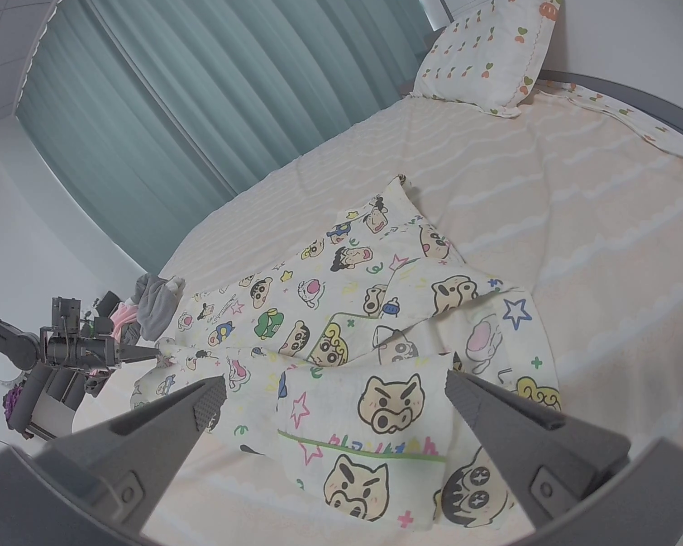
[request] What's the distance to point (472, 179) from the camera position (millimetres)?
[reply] ~300 millimetres.
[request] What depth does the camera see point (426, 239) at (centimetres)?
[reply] ~24.6 centimetres.
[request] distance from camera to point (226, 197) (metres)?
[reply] ~1.619 metres.
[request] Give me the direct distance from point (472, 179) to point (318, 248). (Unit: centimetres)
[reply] ~25.7 centimetres.
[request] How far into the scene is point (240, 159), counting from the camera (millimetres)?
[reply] ~1435 millimetres.
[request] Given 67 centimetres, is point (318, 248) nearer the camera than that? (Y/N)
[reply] Y.
